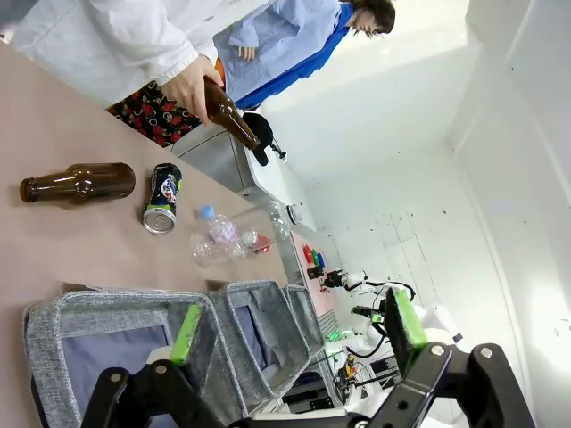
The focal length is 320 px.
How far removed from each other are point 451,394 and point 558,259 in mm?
2715

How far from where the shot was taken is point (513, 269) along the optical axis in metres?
2.73

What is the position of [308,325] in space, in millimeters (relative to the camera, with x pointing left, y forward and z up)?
(-78, 1088, -372)

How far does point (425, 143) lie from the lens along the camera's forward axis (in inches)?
132.92

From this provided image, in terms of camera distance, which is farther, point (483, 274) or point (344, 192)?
point (344, 192)

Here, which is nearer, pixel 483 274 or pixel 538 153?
pixel 538 153

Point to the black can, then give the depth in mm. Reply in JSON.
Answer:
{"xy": [163, 197], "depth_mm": 525}

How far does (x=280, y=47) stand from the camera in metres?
1.11

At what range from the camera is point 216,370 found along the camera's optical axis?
1.475 ft

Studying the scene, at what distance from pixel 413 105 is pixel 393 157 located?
1047 mm

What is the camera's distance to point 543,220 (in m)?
1.95

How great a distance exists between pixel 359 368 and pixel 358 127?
2.12 m

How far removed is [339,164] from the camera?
3.43 m

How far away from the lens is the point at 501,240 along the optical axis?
284.8 cm

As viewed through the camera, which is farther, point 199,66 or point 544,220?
point 544,220

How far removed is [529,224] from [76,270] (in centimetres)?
298.4

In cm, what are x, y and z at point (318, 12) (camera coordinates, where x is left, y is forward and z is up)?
(-12.3, 106.1, 79.0)

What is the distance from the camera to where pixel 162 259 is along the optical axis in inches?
20.85
